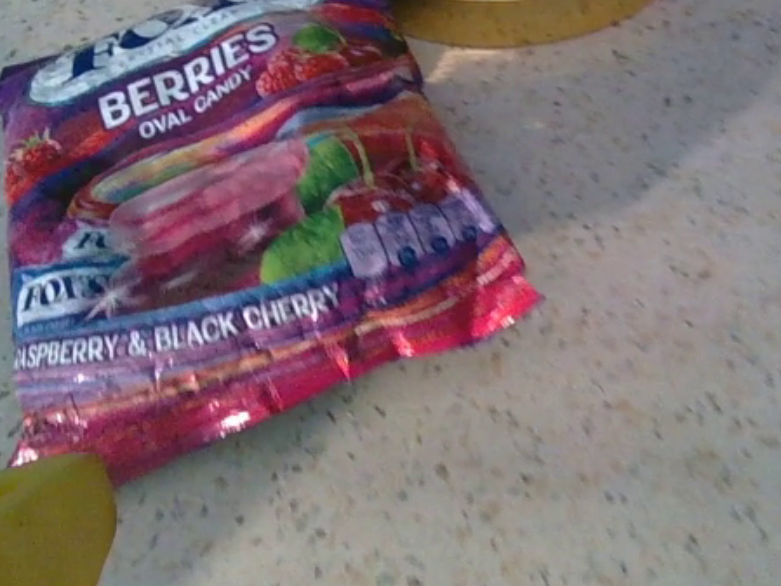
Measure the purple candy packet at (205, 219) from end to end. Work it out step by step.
True span ≈ 10.8 cm
Endpoints: (12, 304), (435, 120)
Span in pixels = √((435 - 12)² + (304 - 120)²) = 461 px
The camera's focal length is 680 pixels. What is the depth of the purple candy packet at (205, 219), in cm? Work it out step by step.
Distance from the camera = focal length · true span / span in pixels = 680 · 10.8 / 461 = 15.9 cm
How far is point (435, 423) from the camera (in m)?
0.164
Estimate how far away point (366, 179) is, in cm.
15.6
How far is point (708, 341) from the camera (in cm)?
17.3
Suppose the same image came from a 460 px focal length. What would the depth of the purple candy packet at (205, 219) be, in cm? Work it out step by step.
Distance from the camera = focal length · true span / span in pixels = 460 · 10.8 / 461 = 10.8 cm
